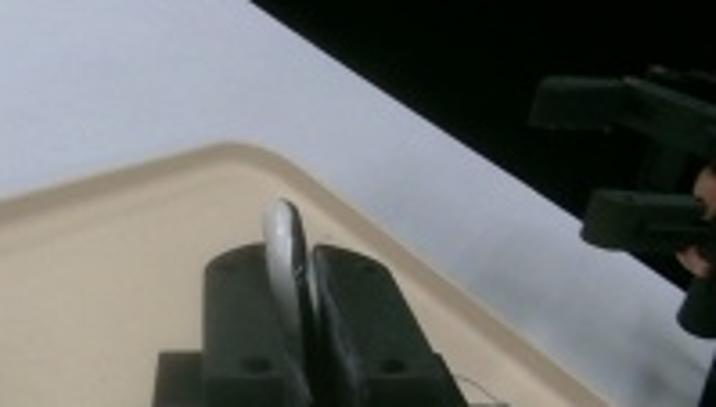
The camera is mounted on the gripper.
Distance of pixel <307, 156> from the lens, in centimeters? 45.5
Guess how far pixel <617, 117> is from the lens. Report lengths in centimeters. 40.5
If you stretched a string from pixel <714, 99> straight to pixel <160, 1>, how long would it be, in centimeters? 34.6
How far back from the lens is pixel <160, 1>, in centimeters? 54.3
